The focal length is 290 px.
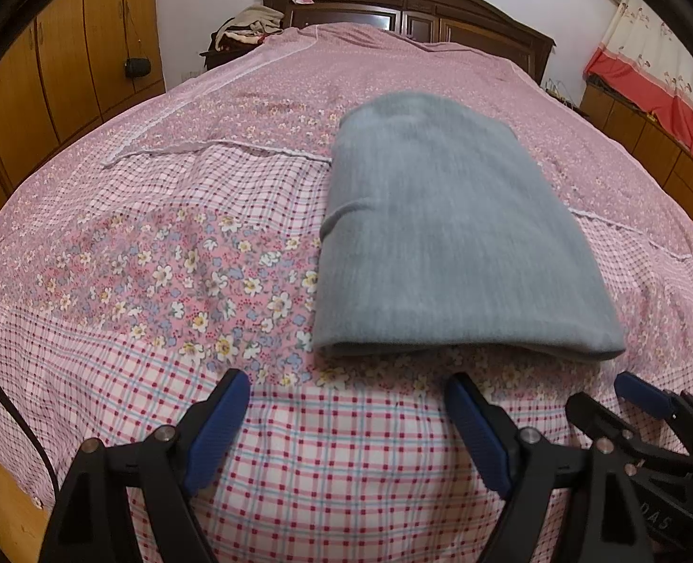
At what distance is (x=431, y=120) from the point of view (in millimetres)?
167

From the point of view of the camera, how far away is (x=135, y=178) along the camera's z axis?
0.18m

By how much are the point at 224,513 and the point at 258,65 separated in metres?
0.70

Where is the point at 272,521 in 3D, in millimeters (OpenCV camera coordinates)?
(-26, 81, 71)

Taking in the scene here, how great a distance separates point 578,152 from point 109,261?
537 millimetres

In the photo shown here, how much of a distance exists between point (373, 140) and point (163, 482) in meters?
0.17

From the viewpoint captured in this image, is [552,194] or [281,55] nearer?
[552,194]

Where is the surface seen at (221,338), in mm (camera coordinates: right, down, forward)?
(-54, 24, 117)

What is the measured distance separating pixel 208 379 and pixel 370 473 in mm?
74

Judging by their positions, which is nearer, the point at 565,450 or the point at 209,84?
the point at 565,450

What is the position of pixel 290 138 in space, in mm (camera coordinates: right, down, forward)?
(-47, -120, 220)

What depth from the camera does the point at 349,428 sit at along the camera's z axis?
96 mm

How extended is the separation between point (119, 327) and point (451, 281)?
151mm

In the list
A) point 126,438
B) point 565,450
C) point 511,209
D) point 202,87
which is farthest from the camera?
point 202,87

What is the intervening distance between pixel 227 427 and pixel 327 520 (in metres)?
0.05

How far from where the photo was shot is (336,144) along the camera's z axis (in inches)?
6.57

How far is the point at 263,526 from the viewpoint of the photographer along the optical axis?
0.07 metres

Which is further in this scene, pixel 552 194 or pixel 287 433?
pixel 552 194

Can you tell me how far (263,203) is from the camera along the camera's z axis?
163 millimetres

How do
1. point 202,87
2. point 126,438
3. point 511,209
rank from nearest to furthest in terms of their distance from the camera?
1. point 126,438
2. point 511,209
3. point 202,87

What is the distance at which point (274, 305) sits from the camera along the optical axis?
127 millimetres

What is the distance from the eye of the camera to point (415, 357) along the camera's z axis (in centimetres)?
11.3

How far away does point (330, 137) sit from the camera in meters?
0.22
